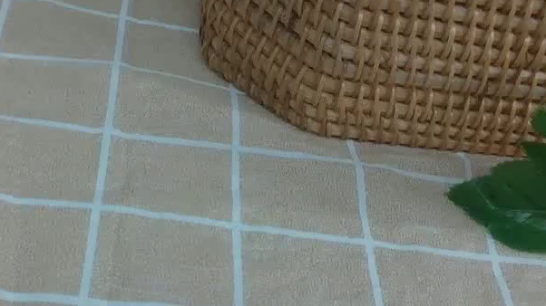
Q1. What depth would a depth sensor at the camera report for the spot at pixel (417, 76)? I need it in inches.
A1. roughly 12.1 inches

Q2. is the camera less than 20 inches away from the spot at pixel (437, 215)
True or false?
A2. true

Q3. which is nearer, the spot at pixel (36, 252) or the spot at pixel (61, 16)
A3. the spot at pixel (36, 252)

Q4. nearer the camera? the spot at pixel (5, 20) or the spot at pixel (337, 259)
A4. the spot at pixel (337, 259)

Q5. At what distance from the camera does the spot at pixel (108, 91) appear? I need it in inches.
A5. roughly 13.2 inches

Q6. Compute the norm of the vector from the spot at pixel (61, 16) to the spot at pixel (108, 91). I need it in inches.
A6. roughly 2.2 inches

